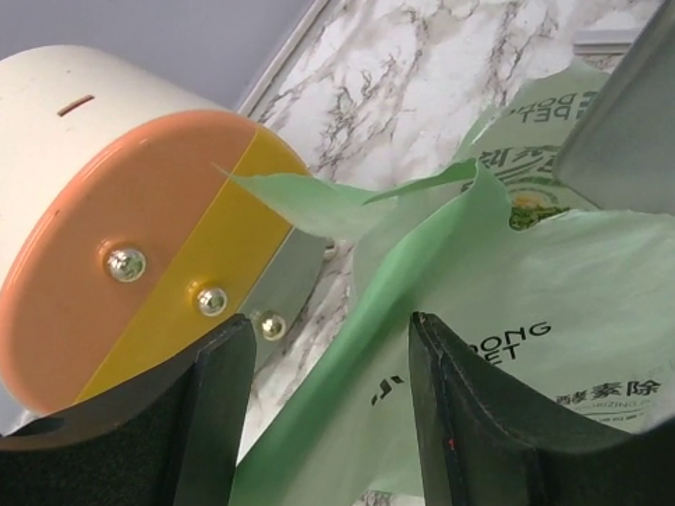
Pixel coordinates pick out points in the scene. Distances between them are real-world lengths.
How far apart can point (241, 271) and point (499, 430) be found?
32.8 cm

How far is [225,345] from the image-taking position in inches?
4.59

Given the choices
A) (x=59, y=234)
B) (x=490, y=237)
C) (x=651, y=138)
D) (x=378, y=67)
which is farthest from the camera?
(x=378, y=67)

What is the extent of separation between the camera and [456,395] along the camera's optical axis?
89 mm

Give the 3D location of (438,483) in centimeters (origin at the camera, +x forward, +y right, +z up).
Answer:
(9.4, 1.8, -4.0)

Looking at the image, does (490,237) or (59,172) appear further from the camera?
(59,172)

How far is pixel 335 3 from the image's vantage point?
60.3 centimetres

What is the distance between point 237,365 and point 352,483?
82 millimetres

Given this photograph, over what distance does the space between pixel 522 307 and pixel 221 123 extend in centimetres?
21.2

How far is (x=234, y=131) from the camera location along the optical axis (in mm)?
332

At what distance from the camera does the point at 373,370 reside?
0.522ft

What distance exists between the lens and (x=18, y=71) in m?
0.361

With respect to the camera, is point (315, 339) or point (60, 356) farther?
point (315, 339)

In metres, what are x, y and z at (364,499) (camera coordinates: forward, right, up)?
(0.415, 0.021, -0.189)

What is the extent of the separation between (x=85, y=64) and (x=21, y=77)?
0.130ft

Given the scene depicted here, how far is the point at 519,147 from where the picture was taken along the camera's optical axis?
22.6 cm

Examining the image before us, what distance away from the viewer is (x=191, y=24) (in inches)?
20.91

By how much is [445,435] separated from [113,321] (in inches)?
11.13

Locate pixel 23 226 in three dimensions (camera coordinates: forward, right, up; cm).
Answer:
(28.2, -16.0, 1.3)

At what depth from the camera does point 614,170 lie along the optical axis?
19.9 centimetres

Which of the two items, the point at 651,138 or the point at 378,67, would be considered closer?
the point at 651,138

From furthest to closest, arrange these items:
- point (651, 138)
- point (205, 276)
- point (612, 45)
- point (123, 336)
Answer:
point (612, 45) > point (205, 276) > point (123, 336) > point (651, 138)

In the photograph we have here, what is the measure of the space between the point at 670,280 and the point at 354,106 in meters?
0.410
